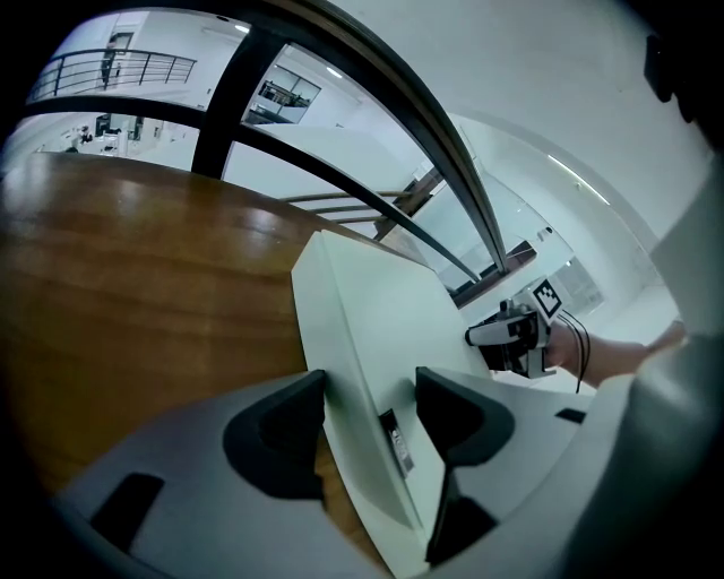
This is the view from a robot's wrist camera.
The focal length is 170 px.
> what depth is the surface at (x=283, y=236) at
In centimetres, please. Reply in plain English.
19.3 cm or so.
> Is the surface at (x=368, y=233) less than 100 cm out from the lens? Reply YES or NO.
NO
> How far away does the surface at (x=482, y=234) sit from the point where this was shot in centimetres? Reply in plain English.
61.7 cm or so.
